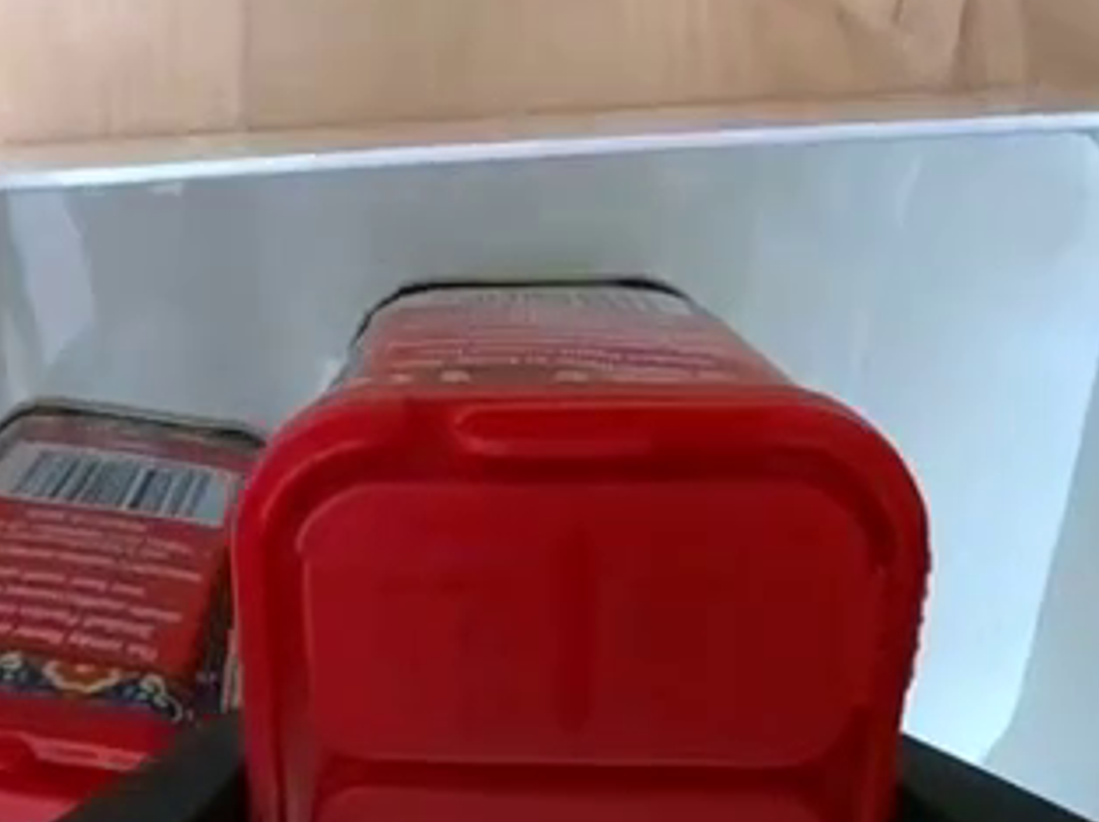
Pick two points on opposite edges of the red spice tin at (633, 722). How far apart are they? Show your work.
Real size ≈ 4.5 cm
Endpoints: (241, 711), (899, 730)
Size in pixels = √((899 − 241)² + (730 − 711)²) = 658 px
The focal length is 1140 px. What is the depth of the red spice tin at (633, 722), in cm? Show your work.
Distance from the camera = focal length × real size / size in pixels = 1140 × 4.5 / 658 = 7.8 cm
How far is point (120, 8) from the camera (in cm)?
14.7
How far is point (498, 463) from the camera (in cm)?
7.1
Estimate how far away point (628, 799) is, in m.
0.08
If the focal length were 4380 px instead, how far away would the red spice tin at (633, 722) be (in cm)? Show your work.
Distance from the camera = focal length × real size / size in pixels = 4380 × 4.5 / 658 = 30.0 cm
